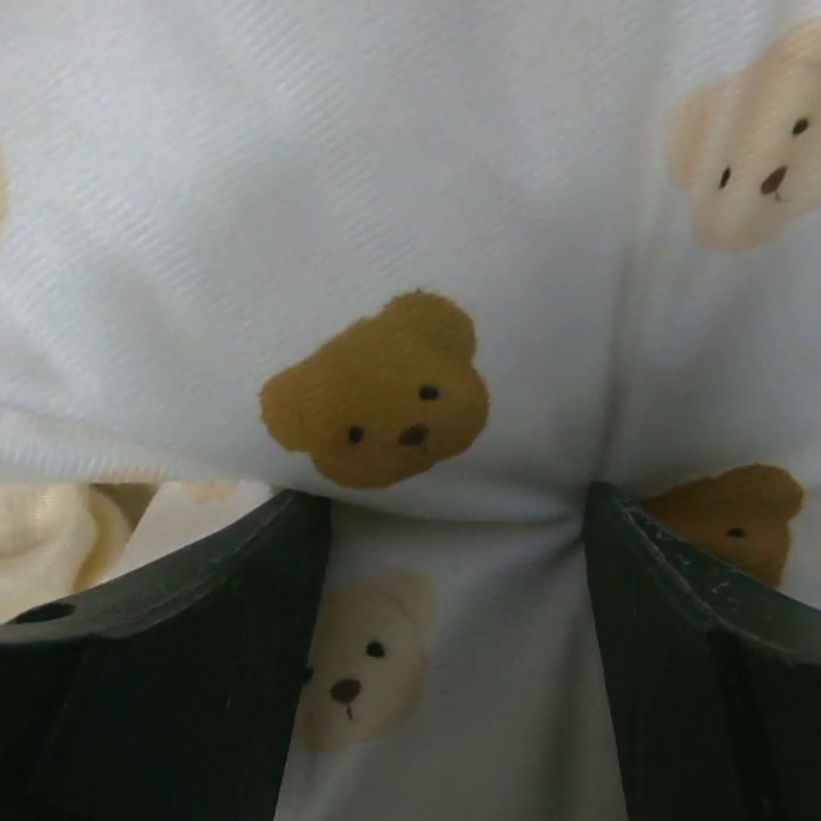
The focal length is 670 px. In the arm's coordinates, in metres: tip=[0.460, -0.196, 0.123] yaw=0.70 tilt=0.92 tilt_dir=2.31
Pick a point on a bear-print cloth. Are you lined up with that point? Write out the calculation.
Bear-print cloth: at (423, 264)
Going straight down, the gripper lands at: (456, 494)
Error right in the picture ≈ -0.002 m
Error up in the picture ≈ 0.041 m
Picture right, in the arm's axes = (cos(yaw), sin(yaw)) = (cos(0.70), sin(0.70)) = (0.765, 0.644)
Picture up, in the arm's axes = (-sin(yaw), cos(yaw)) = (-0.644, 0.765)
Move = error right * picture right + error up * picture up = -0.002 * (0.765, 0.644) + 0.041 * (-0.644, 0.765) = (-0.028, 0.030) m
New position = tip + move = (0.460, -0.196) + (-0.028, 0.030) = (0.432, -0.166) m
Distance to move = sqrt((-0.028)^2 + 0.030^2) = 0.041 m
Lined up (within 0.02 m)? 0.041 >= 0.02, so no
